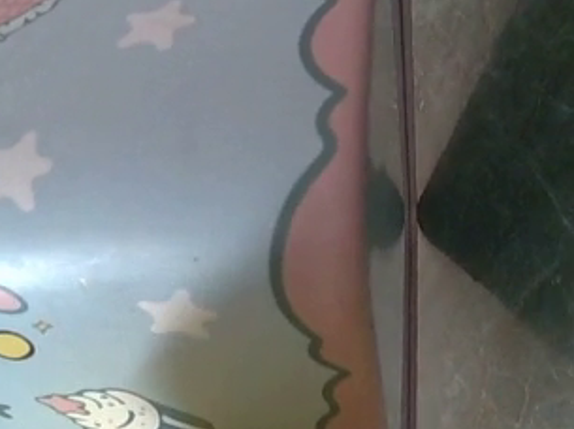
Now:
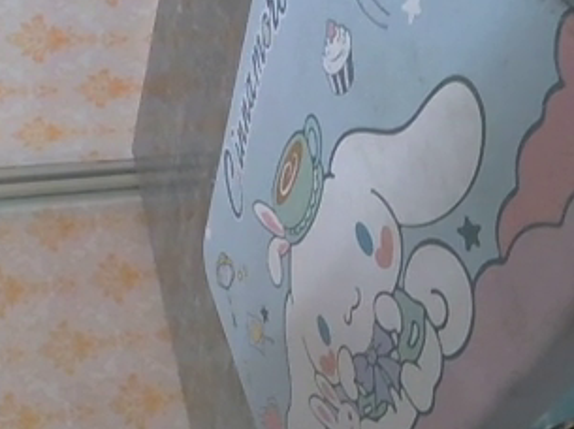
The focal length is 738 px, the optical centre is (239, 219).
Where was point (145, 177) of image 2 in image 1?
hidden
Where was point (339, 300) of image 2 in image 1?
hidden
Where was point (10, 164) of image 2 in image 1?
hidden
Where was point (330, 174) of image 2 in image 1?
hidden
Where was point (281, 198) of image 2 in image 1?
hidden
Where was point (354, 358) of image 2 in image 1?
hidden
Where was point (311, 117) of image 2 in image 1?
hidden
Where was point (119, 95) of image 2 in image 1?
out of view
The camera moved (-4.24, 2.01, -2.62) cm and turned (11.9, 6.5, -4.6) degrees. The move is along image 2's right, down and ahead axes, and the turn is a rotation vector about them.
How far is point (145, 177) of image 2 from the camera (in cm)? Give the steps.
Match in image 1: hidden, so can't triangulate
Estimated depth: about 74.9 cm
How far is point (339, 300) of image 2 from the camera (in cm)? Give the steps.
Match in image 1: hidden, so can't triangulate
Estimated depth: about 17.1 cm
